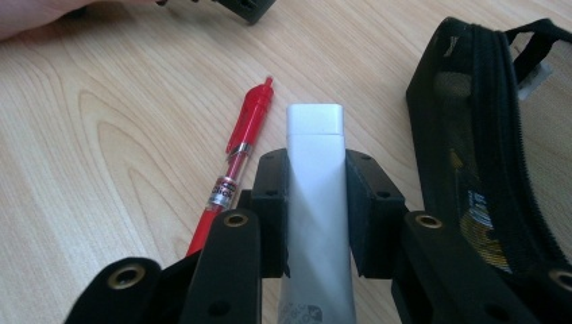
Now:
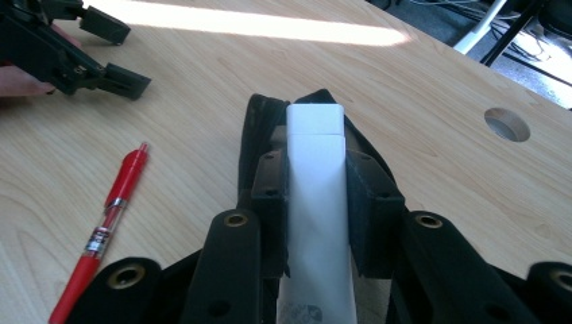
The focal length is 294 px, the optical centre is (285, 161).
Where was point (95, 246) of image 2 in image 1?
[219, 199]
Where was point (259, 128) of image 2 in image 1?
[479, 62]
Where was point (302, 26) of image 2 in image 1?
out of view
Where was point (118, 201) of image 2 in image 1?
[242, 147]
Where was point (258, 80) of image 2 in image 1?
[398, 14]
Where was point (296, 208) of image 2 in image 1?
moved
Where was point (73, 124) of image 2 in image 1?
[182, 48]
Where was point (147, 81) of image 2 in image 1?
[271, 2]
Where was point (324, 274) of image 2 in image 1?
moved
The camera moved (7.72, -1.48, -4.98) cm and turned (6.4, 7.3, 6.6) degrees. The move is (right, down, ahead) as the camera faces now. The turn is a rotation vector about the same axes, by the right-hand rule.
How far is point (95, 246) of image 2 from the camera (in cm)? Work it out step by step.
In image 1: (219, 199)
Lens distortion: small
With the camera's turn undone = (219, 199) rotated by (-6.4, -7.3, -6.6) degrees = (183, 245)
Shift in x = 183 - 95 = 88 px
Pixels from centre = 183 - 285 = -102 px
Depth = (focal length × move right - pixels from centre × move ahead) / shift = (294 × 7.72 - (-102) × (-4.98)) / 88 = (2269.68 - 507.96) / 88 = 1761.72 / 88 = 20.0 cm
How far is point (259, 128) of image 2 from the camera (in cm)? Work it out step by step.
In image 1: (479, 62)
Lens distortion: small
With the camera's turn undone = (479, 62) rotated by (-6.4, -7.3, -6.6) degrees = (415, 85)
Shift in x = 415 - 259 = 156 px
Pixels from centre = 415 - 285 = 130 px
Depth = (focal length × move right - pixels from centre × move ahead) / shift = (294 × 7.72 - 130 × (-4.98)) / 156 = (2269.68 - (-647.4)) / 156 = 2917.08 / 156 = 18.7 cm
